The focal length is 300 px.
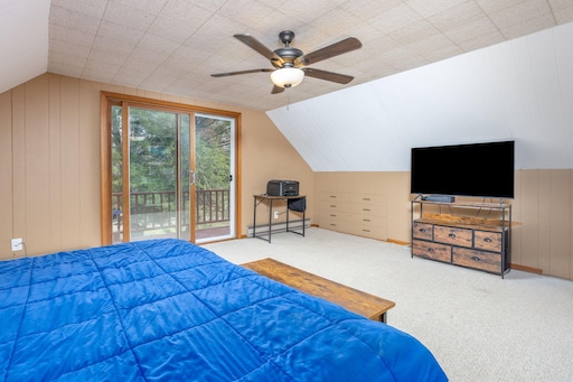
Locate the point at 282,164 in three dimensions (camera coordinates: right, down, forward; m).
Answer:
(-0.09, -0.53, 5.88)

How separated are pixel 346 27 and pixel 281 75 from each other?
69 centimetres

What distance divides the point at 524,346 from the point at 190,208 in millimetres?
3976

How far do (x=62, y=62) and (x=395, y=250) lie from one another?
481 centimetres

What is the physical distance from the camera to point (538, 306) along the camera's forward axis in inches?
109

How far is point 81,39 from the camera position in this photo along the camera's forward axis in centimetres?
256

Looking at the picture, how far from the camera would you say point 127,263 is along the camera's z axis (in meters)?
1.81

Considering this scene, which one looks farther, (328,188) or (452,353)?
(328,188)

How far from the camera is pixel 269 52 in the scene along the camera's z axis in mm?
2154

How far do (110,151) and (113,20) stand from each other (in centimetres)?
204

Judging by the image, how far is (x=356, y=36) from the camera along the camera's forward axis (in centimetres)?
257

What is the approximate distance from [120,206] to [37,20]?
96.2 inches

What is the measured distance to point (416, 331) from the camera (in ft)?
7.60

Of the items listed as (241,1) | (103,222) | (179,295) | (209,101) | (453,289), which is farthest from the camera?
(209,101)

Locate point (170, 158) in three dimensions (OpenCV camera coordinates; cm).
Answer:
(-171, -48, 436)

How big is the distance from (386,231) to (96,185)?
4.38 meters

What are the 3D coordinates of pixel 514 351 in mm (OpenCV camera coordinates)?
(1484, 1041, 2090)

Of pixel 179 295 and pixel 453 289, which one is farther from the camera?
pixel 453 289

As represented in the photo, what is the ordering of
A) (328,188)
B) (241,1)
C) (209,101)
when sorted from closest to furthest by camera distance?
1. (241,1)
2. (209,101)
3. (328,188)

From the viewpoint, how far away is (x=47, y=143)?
343cm

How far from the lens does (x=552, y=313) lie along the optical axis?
2651mm

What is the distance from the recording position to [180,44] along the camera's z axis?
8.83 feet

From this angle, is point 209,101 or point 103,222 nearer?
point 103,222
